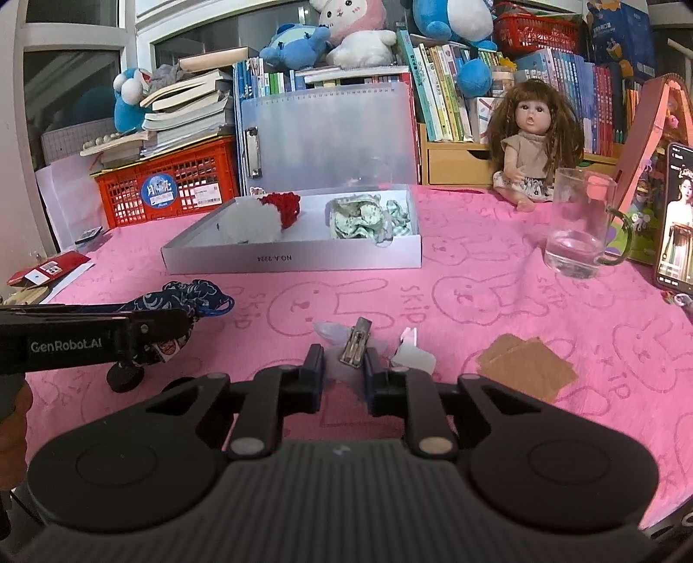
Q: How far is point [102, 473] from where the picture was taken?
A: 3.8 cm.
Q: I'd like to know which is nearer the camera: point [126, 292] or point [526, 271].
A: Point [526, 271].
Q: Need depth of point [565, 75] from the camera.
A: 47.6 cm.
Q: Point [348, 490] is how far from the camera?
A: 4.5 cm.
Q: what is distance of point [593, 373] to the camera
A: 16.3 cm.
Q: How far back from the lens is point [119, 382]?
A: 18.9 cm.
